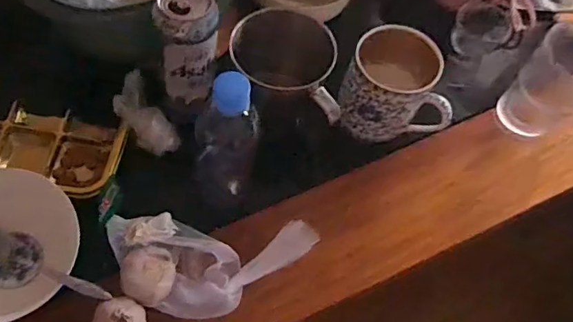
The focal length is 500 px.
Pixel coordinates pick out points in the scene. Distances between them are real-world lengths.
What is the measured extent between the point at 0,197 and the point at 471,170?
0.543m

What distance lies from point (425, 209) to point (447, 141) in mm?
112

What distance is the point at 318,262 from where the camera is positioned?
0.547 metres

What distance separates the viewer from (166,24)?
0.480 metres

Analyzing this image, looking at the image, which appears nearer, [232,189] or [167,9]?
[167,9]

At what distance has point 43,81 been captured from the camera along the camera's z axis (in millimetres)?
823

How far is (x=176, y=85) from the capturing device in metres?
0.557

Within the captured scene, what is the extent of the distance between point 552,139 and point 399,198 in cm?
21.5

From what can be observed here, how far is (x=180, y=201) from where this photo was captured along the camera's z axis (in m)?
0.553

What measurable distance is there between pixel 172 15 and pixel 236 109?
0.117 metres

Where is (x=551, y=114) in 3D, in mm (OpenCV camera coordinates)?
(315, -53, 690)

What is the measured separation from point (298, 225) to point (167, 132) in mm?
174

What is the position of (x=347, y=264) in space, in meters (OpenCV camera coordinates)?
(0.063, 0.112, 0.552)

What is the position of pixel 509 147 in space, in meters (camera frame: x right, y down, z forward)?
(0.264, -0.013, 0.674)

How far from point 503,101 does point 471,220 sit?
0.567 feet

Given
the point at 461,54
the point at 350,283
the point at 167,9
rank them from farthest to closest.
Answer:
the point at 461,54
the point at 350,283
the point at 167,9

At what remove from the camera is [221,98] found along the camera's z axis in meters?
0.435

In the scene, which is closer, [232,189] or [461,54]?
[232,189]

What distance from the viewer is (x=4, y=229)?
1.648ft

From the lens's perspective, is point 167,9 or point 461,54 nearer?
point 167,9

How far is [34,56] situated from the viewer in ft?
2.629

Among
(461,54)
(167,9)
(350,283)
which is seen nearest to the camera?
(167,9)

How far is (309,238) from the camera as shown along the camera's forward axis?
1.724 ft
